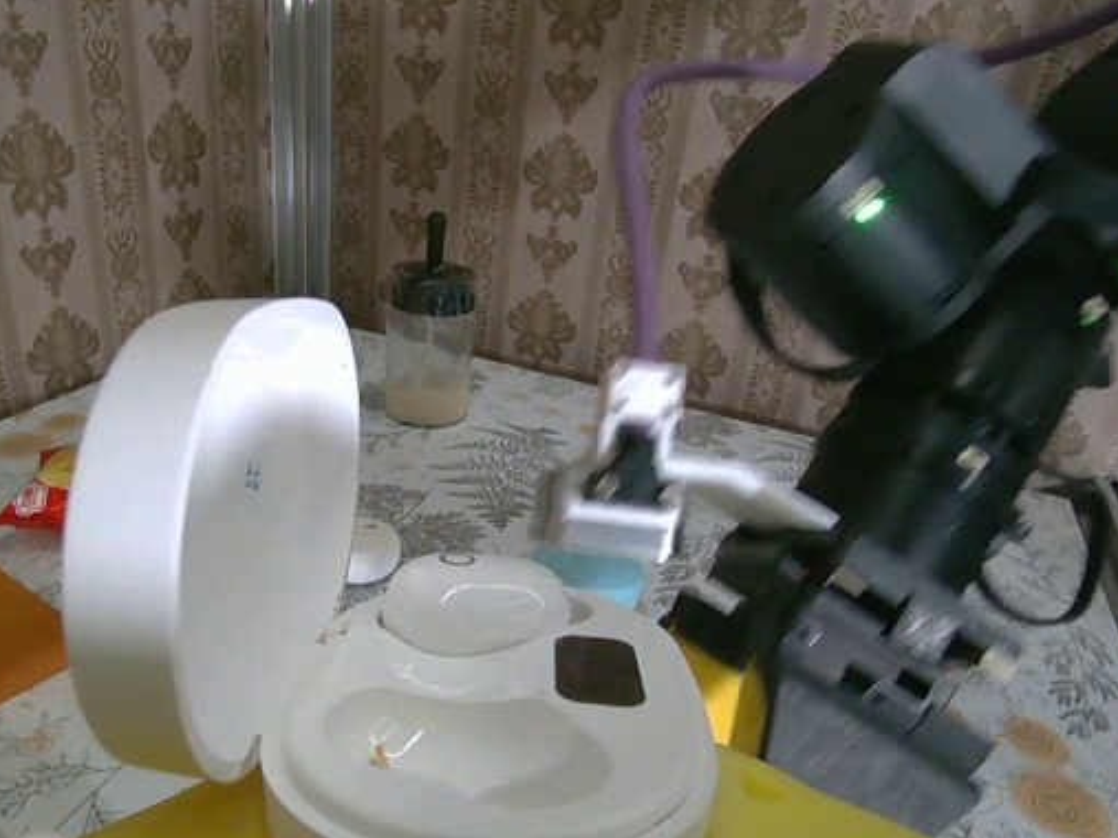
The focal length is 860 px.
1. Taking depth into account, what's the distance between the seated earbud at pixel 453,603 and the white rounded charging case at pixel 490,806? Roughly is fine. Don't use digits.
three centimetres
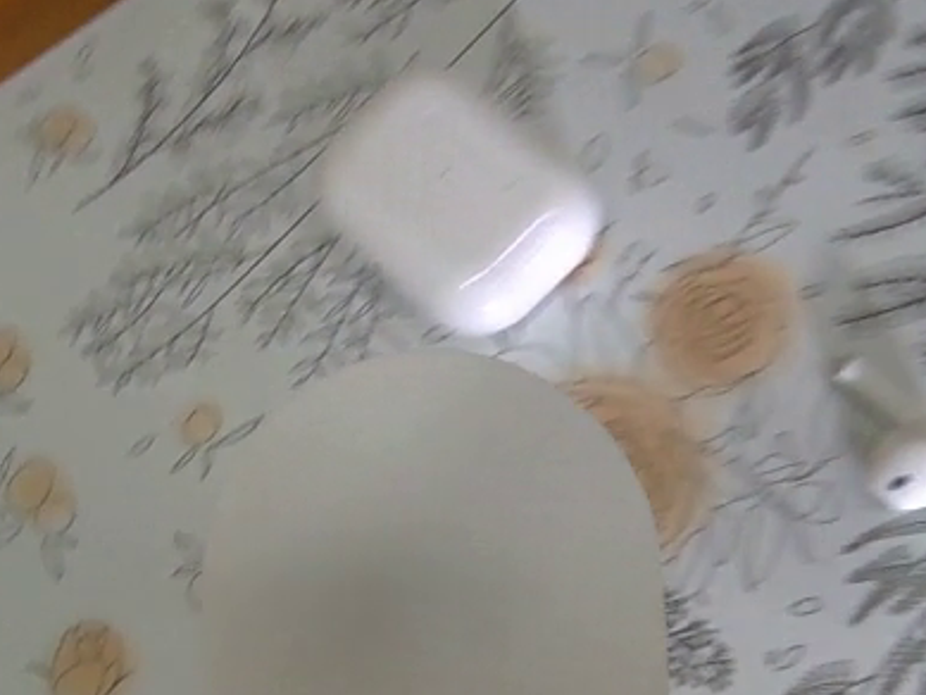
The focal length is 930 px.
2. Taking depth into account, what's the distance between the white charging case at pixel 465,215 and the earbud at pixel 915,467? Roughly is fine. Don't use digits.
ten centimetres
